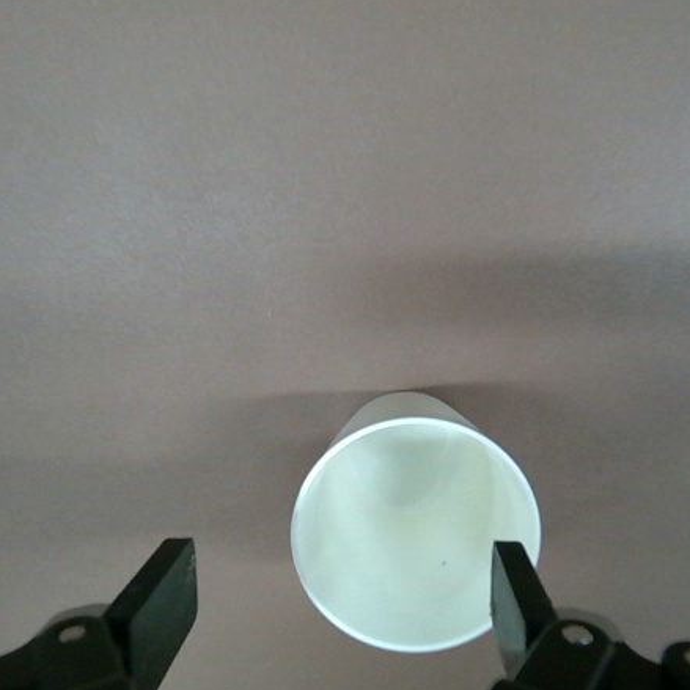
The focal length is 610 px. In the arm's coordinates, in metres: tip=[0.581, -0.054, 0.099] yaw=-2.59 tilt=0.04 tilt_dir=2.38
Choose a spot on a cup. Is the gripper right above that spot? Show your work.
Cup: at (412, 494)
Going straight down, the gripper lands at: (355, 464)
Offset right in the picture ≈ 0.025 m
Offset up in the picture ≈ -0.014 m
Picture right, in the arm's axes = (cos(yaw), sin(yaw)) = (cos(-2.59), sin(-2.59)) = (-0.852, -0.524)
Picture up, in the arm's axes = (-sin(yaw), cos(yaw)) = (0.524, -0.852)
Move = offset right × picture right + offset up × picture up = 0.025 × (-0.852, -0.524) + (-0.014) × (0.524, -0.852) = (-0.029, -0.001) m
Target = tip + move = (0.581, -0.054) + (-0.029, -0.001) = (0.552, -0.055) m
Distance to move = √((-0.029)² + (-0.001)²) = 0.029 m
Lined up (within 0.02 m)? 0.029 ≥ 0.02, so no
